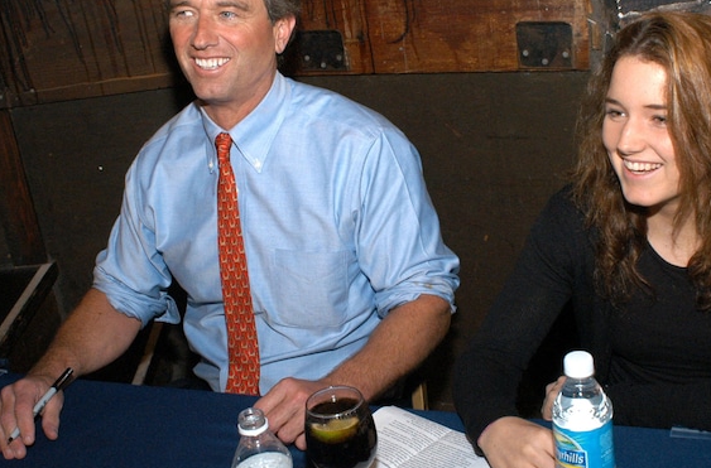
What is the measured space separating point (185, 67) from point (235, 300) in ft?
1.84

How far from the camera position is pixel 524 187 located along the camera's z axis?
275 cm

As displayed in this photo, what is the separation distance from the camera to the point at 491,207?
284 cm

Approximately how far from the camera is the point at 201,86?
6.77 ft

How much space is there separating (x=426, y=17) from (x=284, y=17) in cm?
60

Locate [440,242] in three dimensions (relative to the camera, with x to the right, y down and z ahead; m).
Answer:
(0.20, 0.02, 2.08)

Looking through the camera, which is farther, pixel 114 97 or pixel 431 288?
pixel 114 97

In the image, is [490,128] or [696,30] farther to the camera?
[490,128]

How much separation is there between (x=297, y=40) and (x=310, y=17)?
0.32 ft

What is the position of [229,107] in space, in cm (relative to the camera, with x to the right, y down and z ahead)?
(-30, -30, 213)

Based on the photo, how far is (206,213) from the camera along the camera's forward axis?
215 centimetres

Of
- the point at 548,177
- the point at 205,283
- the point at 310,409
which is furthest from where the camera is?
the point at 548,177

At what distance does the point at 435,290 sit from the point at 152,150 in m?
0.81

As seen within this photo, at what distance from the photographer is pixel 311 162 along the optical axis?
2065 millimetres

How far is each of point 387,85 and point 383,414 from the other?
1.48 metres

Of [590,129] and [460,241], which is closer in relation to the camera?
[590,129]

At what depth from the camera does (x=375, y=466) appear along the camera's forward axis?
1.42 m

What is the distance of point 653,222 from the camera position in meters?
1.74

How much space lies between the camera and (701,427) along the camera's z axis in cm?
139

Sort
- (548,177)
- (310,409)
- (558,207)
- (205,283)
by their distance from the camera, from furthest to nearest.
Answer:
(548,177), (205,283), (558,207), (310,409)

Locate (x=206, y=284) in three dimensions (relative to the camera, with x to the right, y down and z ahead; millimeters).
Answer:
(-360, 122, 2176)

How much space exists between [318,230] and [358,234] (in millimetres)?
93

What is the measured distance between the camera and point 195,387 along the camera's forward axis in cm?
233
